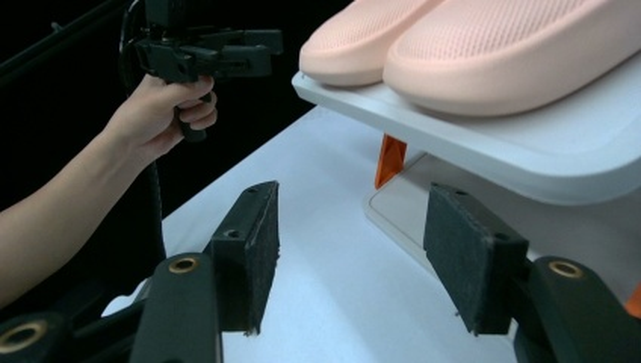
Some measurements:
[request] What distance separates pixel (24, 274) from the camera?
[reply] 35.7 centimetres.
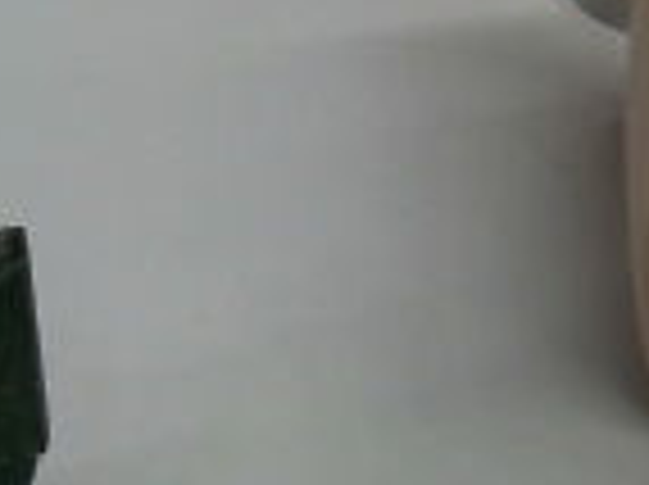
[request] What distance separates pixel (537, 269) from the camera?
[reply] 20.6 centimetres.
